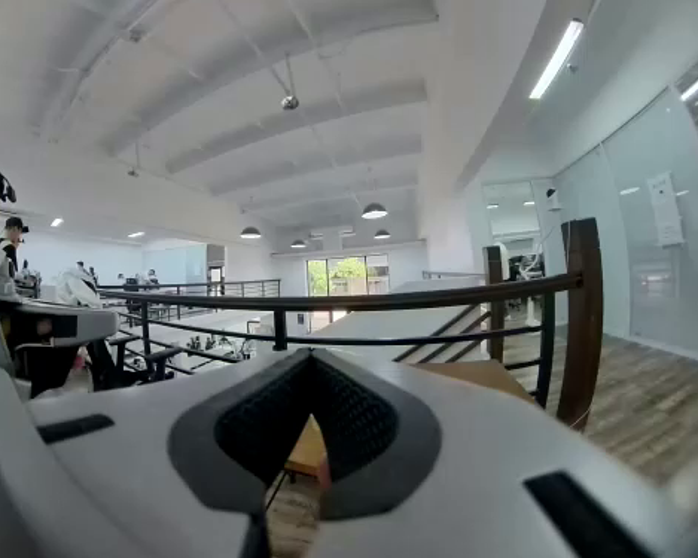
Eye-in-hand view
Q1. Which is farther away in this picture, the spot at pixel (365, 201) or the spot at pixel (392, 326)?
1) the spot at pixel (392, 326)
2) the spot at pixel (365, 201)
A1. 2

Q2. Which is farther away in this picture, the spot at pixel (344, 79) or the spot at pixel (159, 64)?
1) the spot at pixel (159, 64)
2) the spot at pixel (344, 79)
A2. 2

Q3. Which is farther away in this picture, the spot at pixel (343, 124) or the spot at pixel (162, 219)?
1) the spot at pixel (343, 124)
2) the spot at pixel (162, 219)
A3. 2

